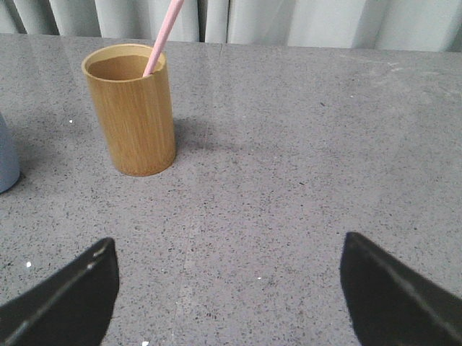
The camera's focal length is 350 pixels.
(1) In gripper terms, how much left/right and up/down until the tool tip points at the wooden cup? Give it in cm. No need to be exact.
Solution: left: 10; up: 1
(2) How far ahead of the fingertips is the wooden cup, measured along the gripper's pointing direction? Give it in cm. No need to be exact. Leave out the unit.
Solution: 25
(3) the move, not forward, that aims the claw at the pink chopstick? Give it in cm. No need to be exact.
Solution: left: 5; up: 8
